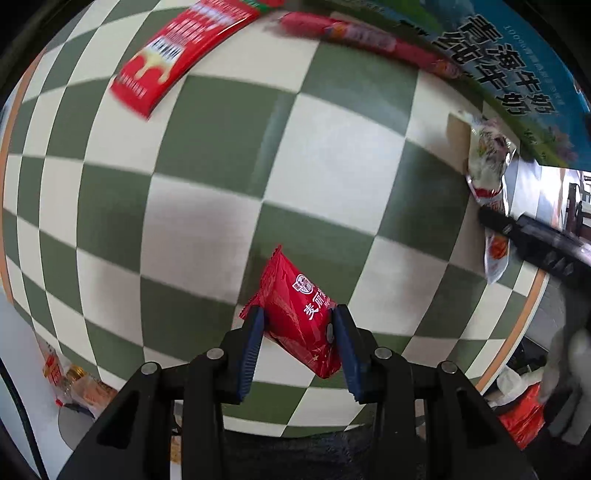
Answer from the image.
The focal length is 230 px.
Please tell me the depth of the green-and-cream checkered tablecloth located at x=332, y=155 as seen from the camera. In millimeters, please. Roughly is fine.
123 mm.
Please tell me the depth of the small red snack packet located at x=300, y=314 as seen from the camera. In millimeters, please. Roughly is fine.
103 mm.
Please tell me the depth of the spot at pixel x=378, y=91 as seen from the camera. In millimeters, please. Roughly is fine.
112 mm.
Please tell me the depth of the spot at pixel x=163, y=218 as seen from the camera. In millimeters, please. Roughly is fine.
123 mm.
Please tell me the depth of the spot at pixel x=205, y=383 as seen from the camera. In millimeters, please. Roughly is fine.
58 mm.
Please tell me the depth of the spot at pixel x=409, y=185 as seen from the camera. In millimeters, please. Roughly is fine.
132 mm.
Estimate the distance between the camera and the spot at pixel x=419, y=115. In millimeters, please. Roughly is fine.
118 mm.
